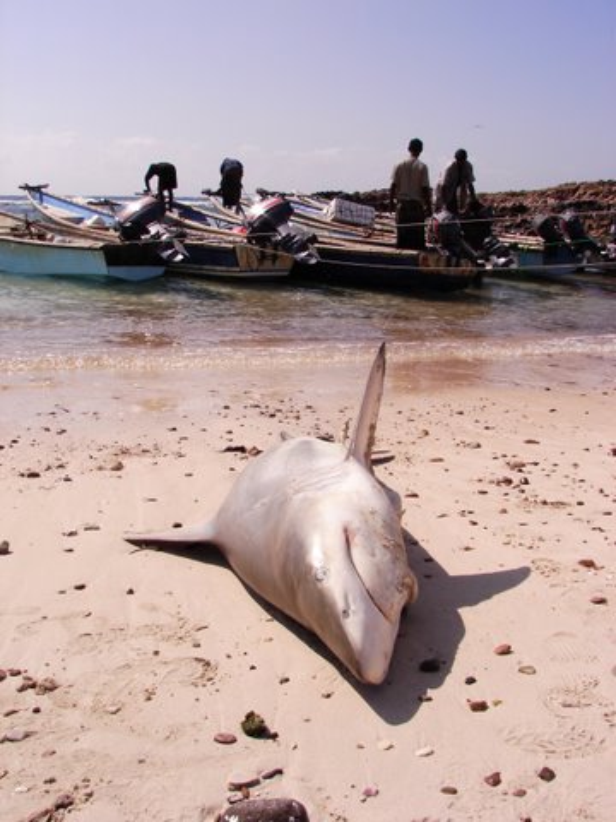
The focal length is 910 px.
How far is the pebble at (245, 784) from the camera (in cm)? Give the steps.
Edges: (227, 786), (260, 780)
Physical size: about 10.6 cm
Apparent size = sqrt((260 - 227)^2 + (786 - 780)^2) = 34 px
Distance from the camera = focal length * physical size / apparent size = 910 * 10.6 / 34 = 283.7 cm
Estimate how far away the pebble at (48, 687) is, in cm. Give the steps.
Edges: (35, 691), (59, 684)
Physical size: about 9.5 cm
Apparent size = sqrt((59 - 35)^2 + (691 - 684)^2) = 25 px
Distance from the camera = focal length * physical size / apparent size = 910 * 9.5 / 25 = 345.8 cm
